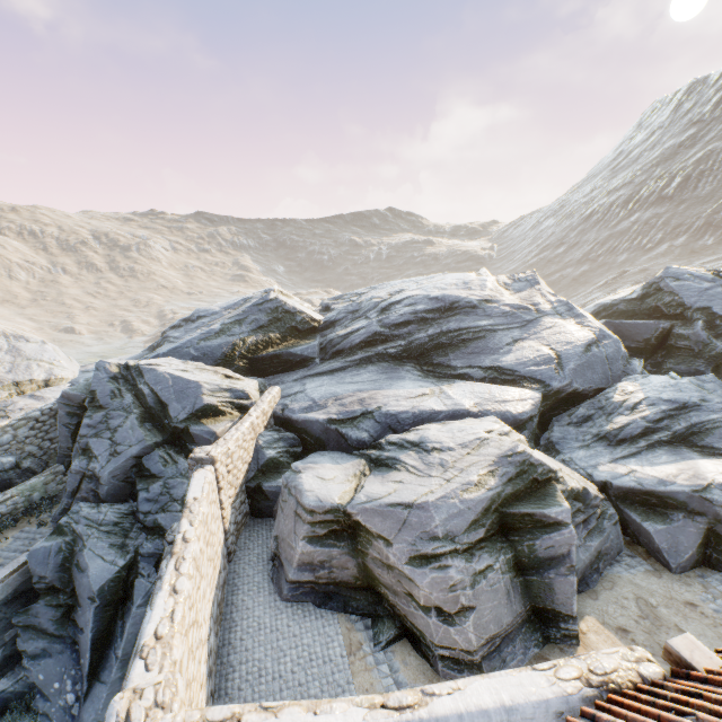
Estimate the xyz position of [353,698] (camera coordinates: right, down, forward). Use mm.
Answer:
(-83, 3831, 4094)

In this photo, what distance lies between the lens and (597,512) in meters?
9.57

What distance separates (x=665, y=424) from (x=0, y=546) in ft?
68.4

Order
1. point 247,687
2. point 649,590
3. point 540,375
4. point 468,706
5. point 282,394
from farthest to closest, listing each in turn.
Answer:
point 282,394 → point 540,375 → point 649,590 → point 247,687 → point 468,706

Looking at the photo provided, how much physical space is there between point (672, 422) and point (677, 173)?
9185 centimetres

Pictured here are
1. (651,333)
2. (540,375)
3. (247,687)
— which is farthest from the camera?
(651,333)

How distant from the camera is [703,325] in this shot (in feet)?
50.8

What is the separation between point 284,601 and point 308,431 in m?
5.39

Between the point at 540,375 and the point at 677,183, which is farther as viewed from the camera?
the point at 677,183

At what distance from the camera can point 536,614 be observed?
7.71 metres

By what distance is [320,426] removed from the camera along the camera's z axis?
12477mm

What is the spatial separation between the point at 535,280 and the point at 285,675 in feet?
63.9

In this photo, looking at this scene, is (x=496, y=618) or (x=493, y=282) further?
(x=493, y=282)

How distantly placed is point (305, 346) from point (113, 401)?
816cm

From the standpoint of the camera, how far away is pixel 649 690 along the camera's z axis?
12.8 feet

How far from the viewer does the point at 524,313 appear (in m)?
17.0

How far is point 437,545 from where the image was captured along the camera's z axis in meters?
6.95

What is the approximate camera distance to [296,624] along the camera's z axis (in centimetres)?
810

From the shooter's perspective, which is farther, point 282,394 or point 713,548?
point 282,394

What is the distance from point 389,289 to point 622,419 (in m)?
14.1

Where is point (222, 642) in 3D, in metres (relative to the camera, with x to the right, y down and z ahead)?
(-2.97, 6.05, 7.76)

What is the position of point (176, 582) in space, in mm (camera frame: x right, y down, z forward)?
(-2924, 3514, 5723)

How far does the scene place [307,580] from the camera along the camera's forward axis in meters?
8.57
